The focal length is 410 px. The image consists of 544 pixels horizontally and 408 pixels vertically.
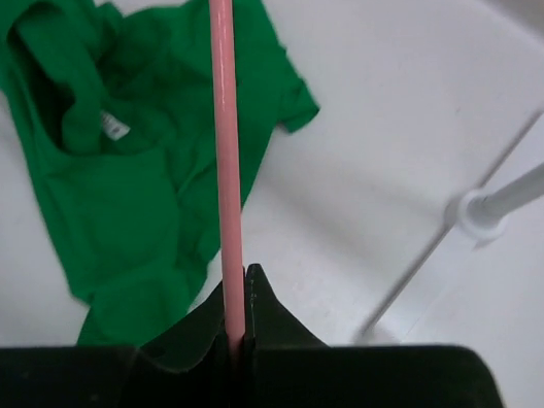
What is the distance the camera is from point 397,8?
21.44 inches

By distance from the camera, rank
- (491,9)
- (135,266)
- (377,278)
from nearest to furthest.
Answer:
1. (135,266)
2. (377,278)
3. (491,9)

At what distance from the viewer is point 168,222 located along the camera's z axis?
1.250 feet

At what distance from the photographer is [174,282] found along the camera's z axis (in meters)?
0.35

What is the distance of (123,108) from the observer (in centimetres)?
43.6

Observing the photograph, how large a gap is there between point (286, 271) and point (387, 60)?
0.30m

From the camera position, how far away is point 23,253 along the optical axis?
395mm

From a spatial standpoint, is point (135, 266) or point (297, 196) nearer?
point (135, 266)

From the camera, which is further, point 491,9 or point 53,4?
point 491,9

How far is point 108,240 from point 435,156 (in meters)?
0.37

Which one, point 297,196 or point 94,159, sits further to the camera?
point 297,196

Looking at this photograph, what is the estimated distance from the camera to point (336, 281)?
0.42 m

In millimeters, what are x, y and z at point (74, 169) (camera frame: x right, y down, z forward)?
(-191, -33, 389)

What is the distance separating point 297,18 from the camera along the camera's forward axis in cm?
52.3

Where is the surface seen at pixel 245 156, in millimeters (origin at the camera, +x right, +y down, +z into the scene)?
(-28, -50, 432)

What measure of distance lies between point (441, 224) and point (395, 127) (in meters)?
0.12

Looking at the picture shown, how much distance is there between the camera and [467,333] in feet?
1.35

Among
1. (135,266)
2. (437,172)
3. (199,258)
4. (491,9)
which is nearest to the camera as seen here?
(135,266)

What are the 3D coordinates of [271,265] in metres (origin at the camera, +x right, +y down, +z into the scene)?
(-0.001, 0.063, 0.416)

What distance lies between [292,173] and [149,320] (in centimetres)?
21.3

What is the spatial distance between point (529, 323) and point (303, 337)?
439 mm

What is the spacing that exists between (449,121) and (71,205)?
0.43 m

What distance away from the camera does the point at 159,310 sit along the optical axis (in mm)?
355
